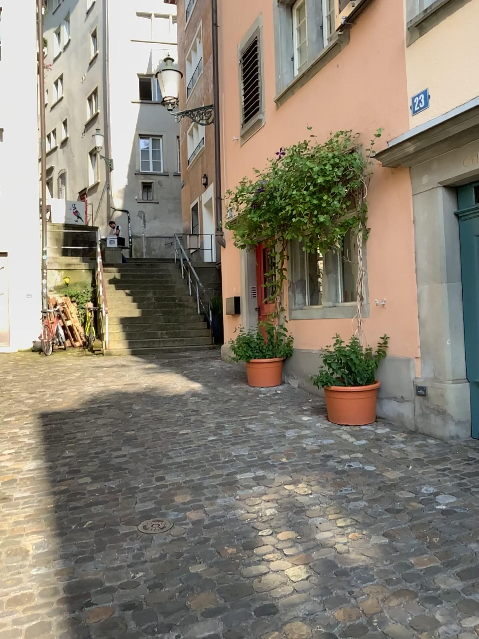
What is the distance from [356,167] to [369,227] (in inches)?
21.8

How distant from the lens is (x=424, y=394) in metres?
4.47

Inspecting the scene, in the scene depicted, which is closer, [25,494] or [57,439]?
[25,494]

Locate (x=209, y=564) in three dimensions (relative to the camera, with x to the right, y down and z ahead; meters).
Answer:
(-0.14, 1.14, 2.48)

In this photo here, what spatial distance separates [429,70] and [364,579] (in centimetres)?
376

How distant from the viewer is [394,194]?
469 centimetres

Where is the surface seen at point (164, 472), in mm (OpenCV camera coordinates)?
(-531, 1078, 3740)

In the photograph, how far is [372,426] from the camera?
15.5ft

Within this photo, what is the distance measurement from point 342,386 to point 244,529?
7.05ft

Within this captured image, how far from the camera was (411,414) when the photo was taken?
14.9 feet

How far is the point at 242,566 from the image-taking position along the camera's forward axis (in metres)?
2.45

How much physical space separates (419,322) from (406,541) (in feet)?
7.45

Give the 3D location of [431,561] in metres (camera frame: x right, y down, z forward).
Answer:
(0.87, 1.11, 2.44)

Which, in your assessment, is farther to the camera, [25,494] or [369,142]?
[369,142]

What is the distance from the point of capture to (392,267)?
4.78m

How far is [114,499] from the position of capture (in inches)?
129

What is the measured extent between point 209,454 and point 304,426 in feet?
3.54

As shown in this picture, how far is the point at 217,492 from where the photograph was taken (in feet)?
11.0

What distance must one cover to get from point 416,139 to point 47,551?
3791mm

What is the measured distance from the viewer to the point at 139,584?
7.64 feet
